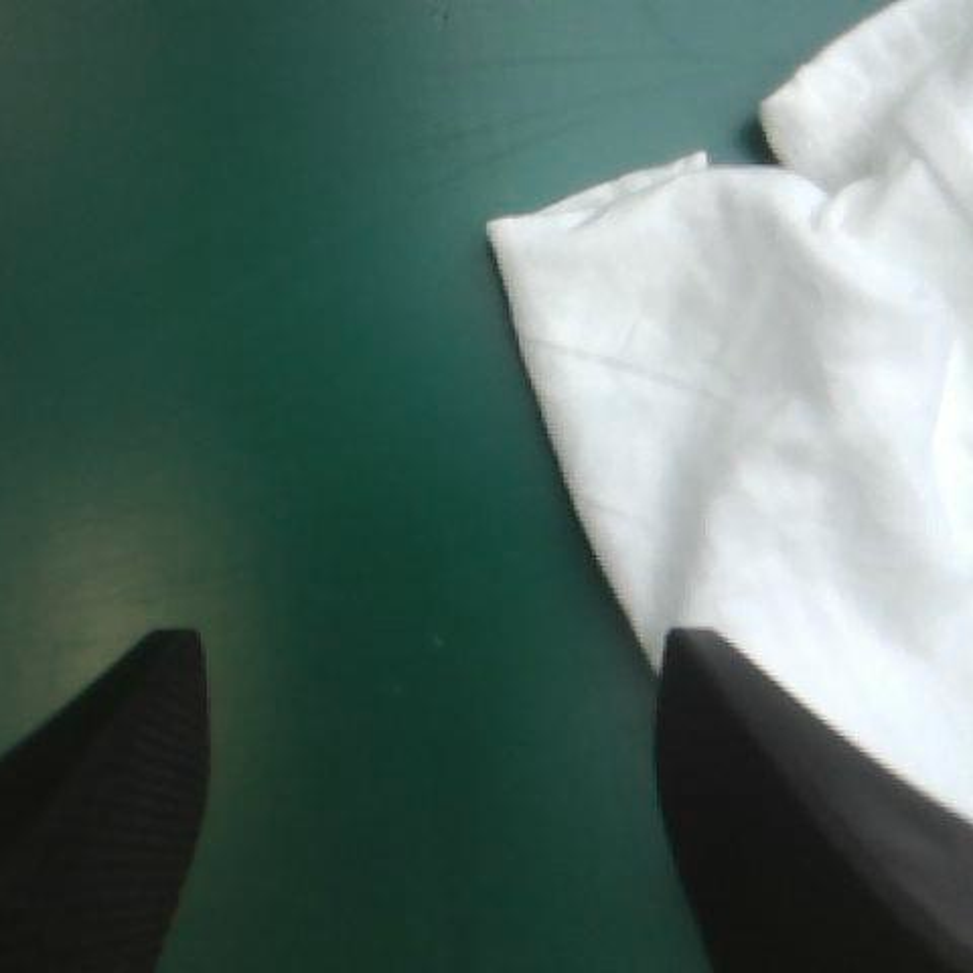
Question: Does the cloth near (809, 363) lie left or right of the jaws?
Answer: right

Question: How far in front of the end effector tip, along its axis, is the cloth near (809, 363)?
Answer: approx. 9.4 centimetres

